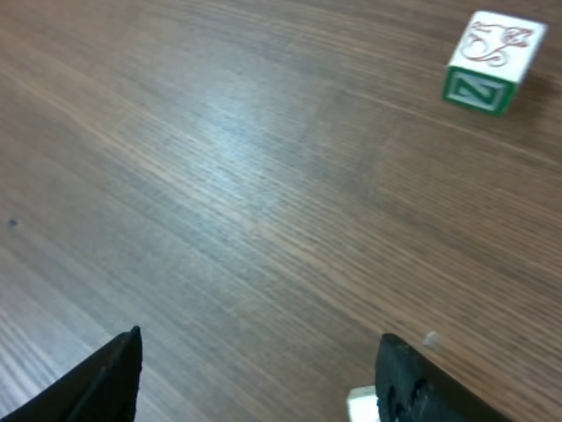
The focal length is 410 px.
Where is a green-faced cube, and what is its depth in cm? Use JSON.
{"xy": [501, 39], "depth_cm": 17.8}
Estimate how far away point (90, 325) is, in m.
0.230
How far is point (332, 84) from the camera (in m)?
0.230
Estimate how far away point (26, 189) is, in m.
0.274
